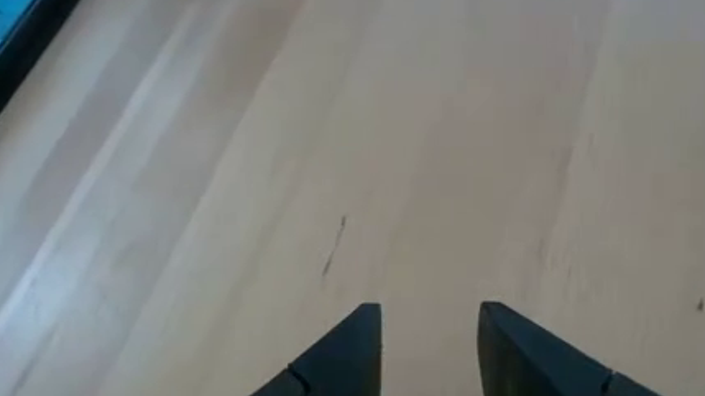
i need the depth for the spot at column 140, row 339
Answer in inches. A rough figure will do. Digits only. 8
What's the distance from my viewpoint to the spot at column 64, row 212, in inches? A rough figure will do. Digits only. 10
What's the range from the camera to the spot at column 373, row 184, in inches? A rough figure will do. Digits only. 7
